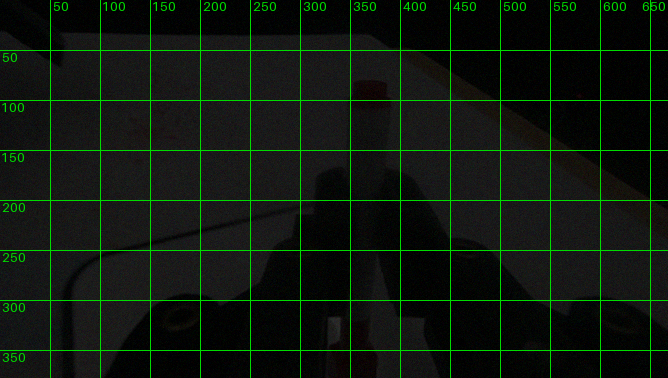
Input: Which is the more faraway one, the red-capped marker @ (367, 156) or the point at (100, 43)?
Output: The point at (100, 43)
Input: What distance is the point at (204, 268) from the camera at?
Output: 16.7 centimetres
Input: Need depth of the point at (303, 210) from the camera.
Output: 21.0 centimetres
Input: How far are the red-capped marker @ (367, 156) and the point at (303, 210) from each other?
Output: 12.7 centimetres
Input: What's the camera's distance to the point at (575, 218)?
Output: 26.5 centimetres
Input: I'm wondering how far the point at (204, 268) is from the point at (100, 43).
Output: 29.0 centimetres
